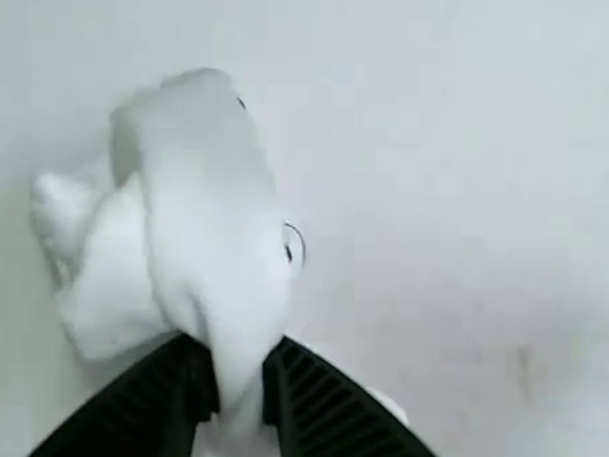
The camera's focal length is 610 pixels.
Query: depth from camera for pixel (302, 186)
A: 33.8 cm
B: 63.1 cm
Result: A
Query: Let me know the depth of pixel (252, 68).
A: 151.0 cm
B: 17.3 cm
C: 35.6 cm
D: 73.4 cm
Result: C
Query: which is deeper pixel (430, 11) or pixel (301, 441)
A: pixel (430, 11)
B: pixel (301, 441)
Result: A
